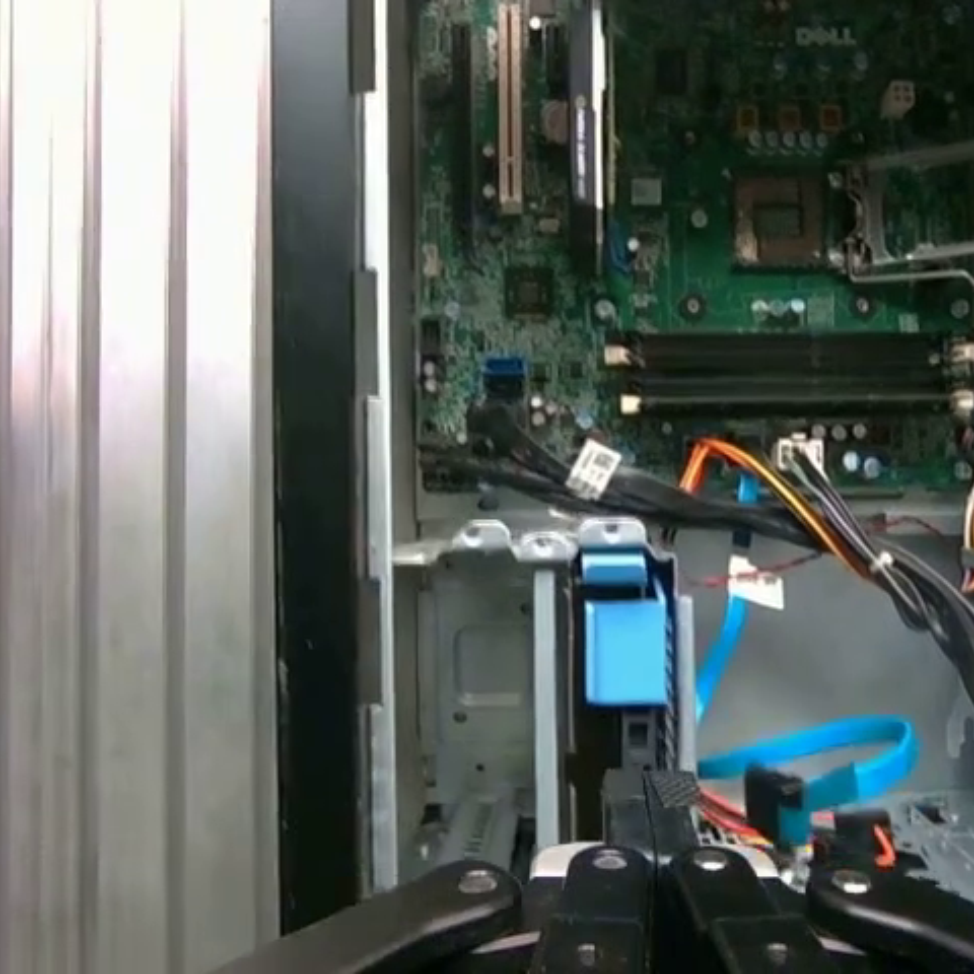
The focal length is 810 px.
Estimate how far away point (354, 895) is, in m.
0.191
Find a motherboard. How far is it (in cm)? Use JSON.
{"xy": [713, 218], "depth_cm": 35.3}
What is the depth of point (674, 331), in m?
0.351
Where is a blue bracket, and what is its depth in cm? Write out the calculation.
Position in the image: (628, 619)
Opposite edges: (622, 548), (630, 704)
Size in the image = sqrt((630 - 622)^2 + (704 - 548)^2) = 156 px
Actual size ≈ 4.0 cm
Distance from the camera = focal length * actual size / size in the image = 810 * 4.0 / 156 = 20.8 cm
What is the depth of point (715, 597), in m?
0.317
